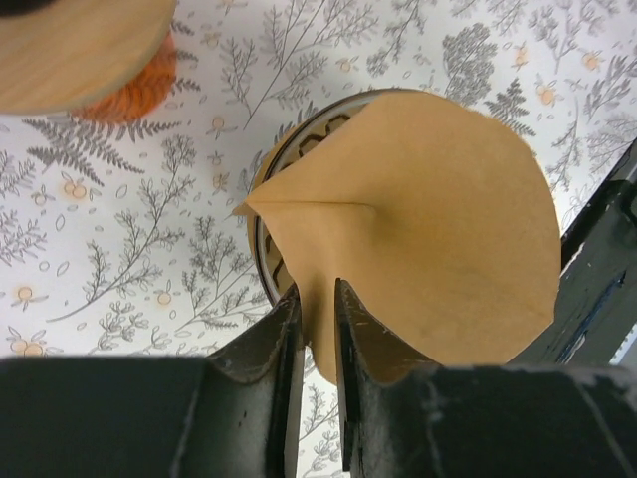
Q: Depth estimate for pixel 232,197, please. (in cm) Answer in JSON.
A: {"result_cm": 29.2}
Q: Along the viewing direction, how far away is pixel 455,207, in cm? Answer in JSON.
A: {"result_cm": 16.7}
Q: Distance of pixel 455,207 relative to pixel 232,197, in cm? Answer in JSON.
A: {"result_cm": 17.8}
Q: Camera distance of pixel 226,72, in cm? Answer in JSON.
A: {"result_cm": 28.0}
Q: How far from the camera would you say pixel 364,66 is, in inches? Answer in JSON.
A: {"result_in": 12.0}
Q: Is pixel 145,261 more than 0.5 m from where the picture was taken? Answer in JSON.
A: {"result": false}
